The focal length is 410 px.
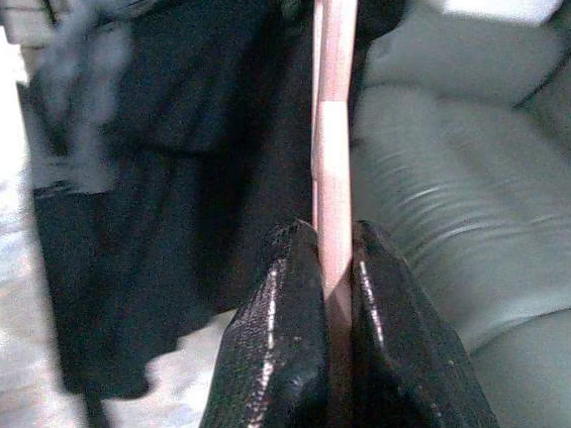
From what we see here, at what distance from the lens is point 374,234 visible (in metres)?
0.081

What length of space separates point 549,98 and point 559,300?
1.718ft

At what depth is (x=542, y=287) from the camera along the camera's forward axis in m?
0.507

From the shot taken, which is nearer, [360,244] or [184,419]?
[360,244]

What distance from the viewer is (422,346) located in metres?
0.061

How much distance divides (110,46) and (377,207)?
1.484 ft

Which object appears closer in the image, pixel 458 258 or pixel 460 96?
pixel 458 258

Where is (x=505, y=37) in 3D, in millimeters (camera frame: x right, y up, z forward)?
(459, 367, 839)

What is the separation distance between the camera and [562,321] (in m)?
0.476

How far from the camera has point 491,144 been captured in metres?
0.754

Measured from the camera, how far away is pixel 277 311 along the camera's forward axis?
0.064 m

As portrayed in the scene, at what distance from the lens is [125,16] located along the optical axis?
1.065 ft

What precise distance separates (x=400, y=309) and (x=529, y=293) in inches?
20.59

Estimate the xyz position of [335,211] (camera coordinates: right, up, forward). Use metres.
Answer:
(0.010, 0.000, 0.081)

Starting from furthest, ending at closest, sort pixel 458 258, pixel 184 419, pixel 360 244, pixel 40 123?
pixel 184 419
pixel 458 258
pixel 40 123
pixel 360 244

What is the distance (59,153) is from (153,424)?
0.585 m

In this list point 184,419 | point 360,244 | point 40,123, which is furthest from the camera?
point 184,419

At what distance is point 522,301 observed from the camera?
1.611ft

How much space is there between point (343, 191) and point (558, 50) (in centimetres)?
101.5

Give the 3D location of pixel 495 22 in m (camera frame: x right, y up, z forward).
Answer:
(0.436, 0.397, 0.836)

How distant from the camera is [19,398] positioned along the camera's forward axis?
2.445 ft

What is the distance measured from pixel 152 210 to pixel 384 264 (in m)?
0.380

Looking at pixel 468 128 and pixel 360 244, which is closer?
pixel 360 244
